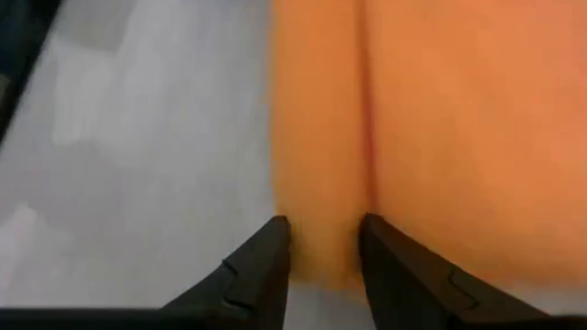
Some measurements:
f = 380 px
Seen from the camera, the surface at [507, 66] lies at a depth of twelve centimetres.
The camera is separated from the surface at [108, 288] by thirteen centimetres.
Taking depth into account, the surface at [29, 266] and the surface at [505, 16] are nineteen centimetres apart.
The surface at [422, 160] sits eleven centimetres from the camera.
